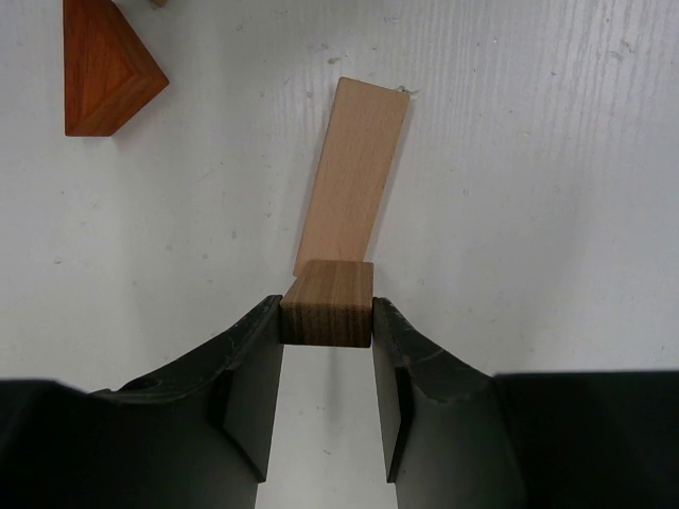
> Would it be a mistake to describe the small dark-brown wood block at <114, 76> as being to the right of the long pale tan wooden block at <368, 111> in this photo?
yes
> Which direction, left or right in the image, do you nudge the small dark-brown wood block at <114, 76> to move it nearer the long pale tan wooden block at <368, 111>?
right
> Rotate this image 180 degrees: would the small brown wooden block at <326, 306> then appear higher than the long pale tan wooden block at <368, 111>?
yes
